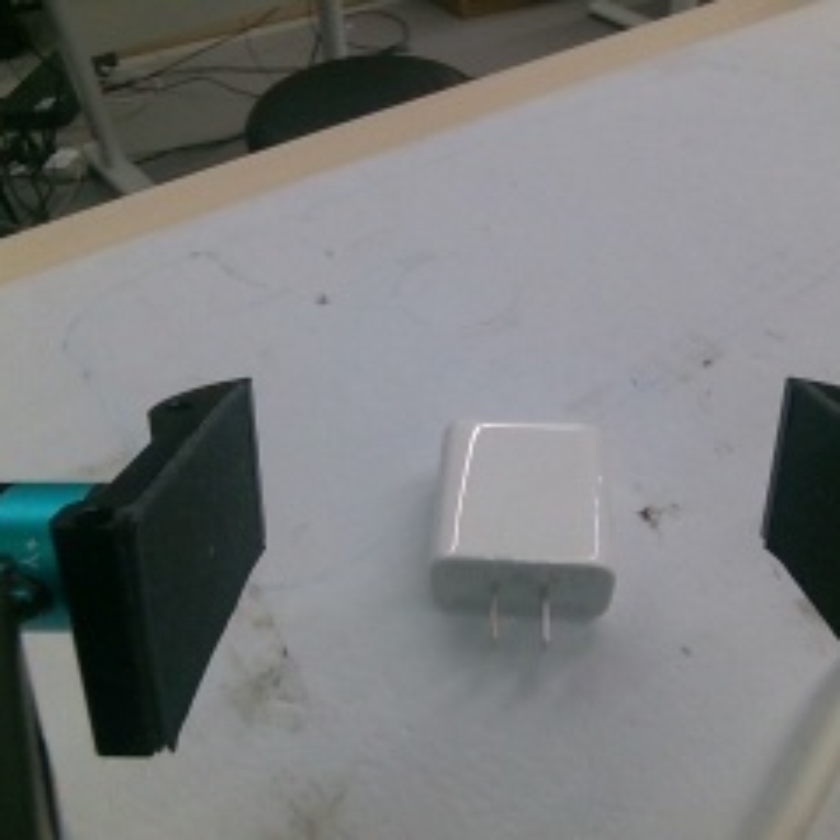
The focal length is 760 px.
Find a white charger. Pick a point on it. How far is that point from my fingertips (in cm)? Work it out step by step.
Where the fingertips would meet: pixel (513, 470), depth ≈ 11.4 cm
White charger: pixel (523, 512), depth ≈ 19.8 cm
Forward = object depth - fingertip depth = 19.8 - 11.4 = 8.4 cm
Right of the fingertips ≈ 1.0 cm
Down from the fingertips ≈ 1.7 cm
Straight-line distance = √(forward² + right² + down²) = √(8.4² + 1.0² + 1.7²) = 8.6 cm
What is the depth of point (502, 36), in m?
2.263
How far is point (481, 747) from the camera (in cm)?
18.4
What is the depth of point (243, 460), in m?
0.099
